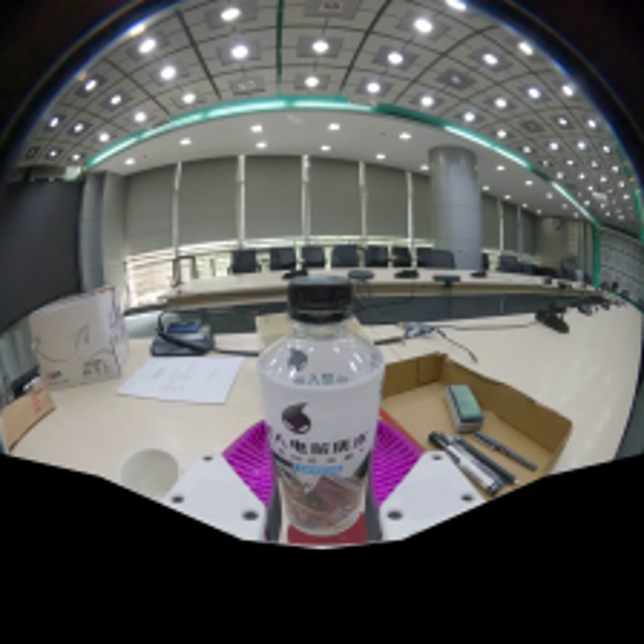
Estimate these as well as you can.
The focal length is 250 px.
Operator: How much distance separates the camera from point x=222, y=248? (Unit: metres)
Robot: roughly 4.808 metres
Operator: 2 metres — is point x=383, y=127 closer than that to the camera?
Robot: no
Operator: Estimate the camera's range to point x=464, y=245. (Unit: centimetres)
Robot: roughly 380.8 centimetres
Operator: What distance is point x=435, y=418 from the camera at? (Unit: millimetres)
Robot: roughly 372 millimetres
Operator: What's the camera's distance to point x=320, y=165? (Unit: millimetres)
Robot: roughly 4891 millimetres
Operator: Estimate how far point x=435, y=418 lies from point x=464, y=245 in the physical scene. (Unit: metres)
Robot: roughly 4.399 metres
